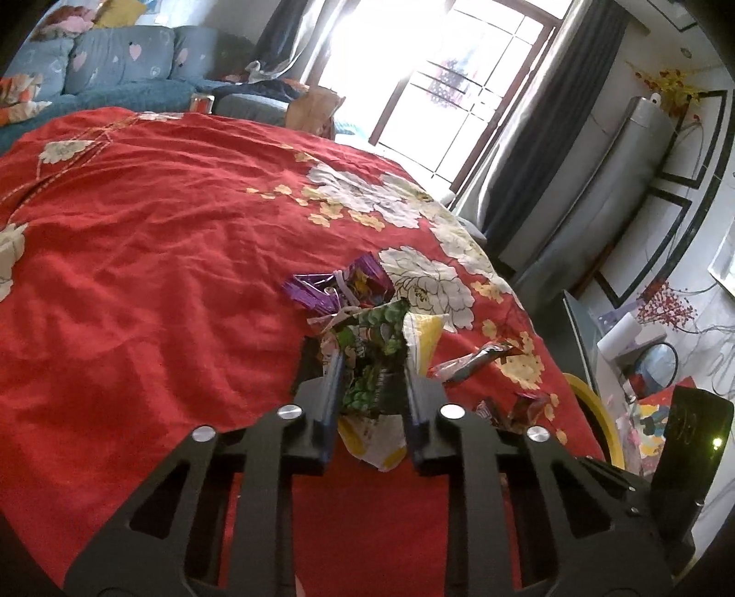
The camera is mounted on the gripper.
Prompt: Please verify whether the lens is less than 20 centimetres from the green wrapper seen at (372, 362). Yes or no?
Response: yes

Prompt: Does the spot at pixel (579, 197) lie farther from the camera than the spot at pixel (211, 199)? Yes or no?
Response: yes

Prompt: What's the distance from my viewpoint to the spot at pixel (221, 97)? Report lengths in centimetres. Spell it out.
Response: one hundred thirty-five centimetres

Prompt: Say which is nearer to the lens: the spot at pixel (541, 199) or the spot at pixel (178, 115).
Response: the spot at pixel (178, 115)

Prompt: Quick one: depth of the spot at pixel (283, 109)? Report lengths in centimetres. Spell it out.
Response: one hundred thirty-one centimetres

